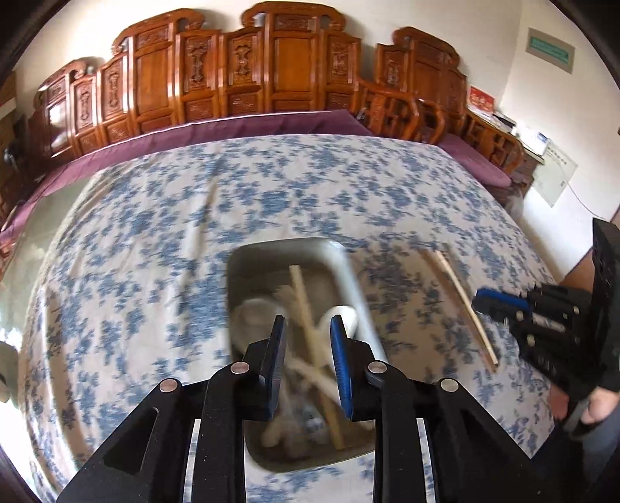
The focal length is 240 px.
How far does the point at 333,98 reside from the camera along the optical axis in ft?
3.32

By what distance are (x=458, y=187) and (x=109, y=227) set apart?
75.3cm

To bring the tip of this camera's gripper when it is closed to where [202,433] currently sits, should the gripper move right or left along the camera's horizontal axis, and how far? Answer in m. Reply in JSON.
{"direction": "left", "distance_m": 0.028}

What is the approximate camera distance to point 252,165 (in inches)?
17.19

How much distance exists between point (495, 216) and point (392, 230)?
1.084 ft

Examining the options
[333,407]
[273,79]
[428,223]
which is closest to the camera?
[333,407]

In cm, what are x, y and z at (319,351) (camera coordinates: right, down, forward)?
(0.9, 8.3, 21.3)

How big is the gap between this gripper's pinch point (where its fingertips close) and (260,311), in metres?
0.10

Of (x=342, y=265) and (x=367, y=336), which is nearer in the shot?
(x=367, y=336)

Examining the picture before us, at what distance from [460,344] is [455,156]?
3.126 ft

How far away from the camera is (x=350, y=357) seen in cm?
8.5

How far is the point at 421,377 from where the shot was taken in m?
0.22

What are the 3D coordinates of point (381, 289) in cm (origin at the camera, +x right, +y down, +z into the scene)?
(8.9, 3.2, 28.4)

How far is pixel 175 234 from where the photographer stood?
0.31 m

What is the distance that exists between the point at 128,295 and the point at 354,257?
30.5 centimetres

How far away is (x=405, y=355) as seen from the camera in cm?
23.3

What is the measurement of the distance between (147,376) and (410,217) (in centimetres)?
44.1

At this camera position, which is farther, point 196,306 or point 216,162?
point 216,162

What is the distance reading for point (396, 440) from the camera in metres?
0.04

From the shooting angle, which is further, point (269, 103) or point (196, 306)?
point (269, 103)

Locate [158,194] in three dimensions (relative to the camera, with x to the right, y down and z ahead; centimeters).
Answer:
(-28.2, -13.0, 36.7)

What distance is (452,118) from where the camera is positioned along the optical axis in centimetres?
115.1

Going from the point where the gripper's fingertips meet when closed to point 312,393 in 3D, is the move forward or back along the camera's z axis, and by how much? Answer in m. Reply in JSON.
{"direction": "forward", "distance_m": 0.067}

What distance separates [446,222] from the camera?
1.268ft

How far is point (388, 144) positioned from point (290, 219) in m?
0.43

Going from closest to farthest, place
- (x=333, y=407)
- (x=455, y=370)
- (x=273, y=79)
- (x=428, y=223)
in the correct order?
(x=333, y=407)
(x=455, y=370)
(x=428, y=223)
(x=273, y=79)

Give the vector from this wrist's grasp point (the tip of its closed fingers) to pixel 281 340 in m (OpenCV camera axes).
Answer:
(-0.013, 0.001, -0.025)
